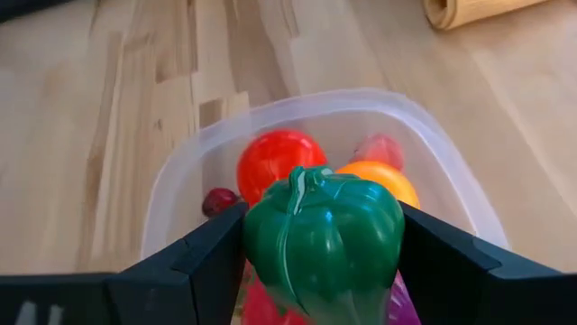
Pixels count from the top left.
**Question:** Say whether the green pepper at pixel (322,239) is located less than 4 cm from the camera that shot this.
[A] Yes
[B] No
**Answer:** B

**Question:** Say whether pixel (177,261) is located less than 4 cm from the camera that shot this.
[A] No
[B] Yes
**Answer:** A

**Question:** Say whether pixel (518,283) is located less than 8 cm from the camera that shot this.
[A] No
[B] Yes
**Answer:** B

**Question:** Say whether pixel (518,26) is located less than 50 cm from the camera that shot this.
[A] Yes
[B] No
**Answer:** A

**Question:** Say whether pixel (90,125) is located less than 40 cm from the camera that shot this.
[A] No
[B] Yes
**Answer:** B

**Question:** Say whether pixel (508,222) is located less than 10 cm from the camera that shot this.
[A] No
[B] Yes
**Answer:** A

